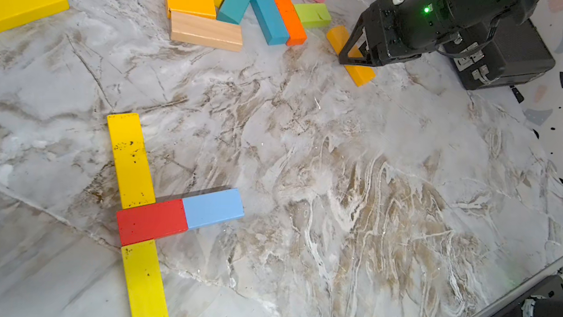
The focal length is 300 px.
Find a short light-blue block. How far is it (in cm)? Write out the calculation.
Location: (212, 208)
Edges: (185, 214), (241, 202)
Size in the image = √((241 - 185)² + (214 - 202)²) = 57 px
Actual size ≈ 5.8 cm
Distance from the camera = focal length · actual size / size in the image = 300 · 5.8 / 57 = 30.5 cm
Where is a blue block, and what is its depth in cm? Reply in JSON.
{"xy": [236, 0], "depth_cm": 40.0}
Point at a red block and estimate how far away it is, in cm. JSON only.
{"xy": [152, 221], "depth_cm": 27.7}
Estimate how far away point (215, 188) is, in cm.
32.4
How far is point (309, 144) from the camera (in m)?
0.387
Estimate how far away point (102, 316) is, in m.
0.255
